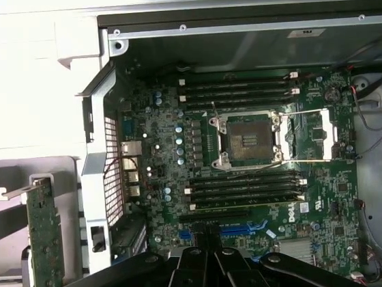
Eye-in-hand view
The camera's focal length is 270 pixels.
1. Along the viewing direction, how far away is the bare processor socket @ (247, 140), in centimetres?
approximately 35.2 centimetres
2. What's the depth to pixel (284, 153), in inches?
approximately 13.6 inches
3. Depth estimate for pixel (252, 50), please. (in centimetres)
approximately 28.7 centimetres
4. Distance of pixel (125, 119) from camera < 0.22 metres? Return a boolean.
false
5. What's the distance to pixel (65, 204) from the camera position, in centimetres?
approximately 36.5 centimetres
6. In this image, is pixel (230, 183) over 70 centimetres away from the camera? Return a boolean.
false
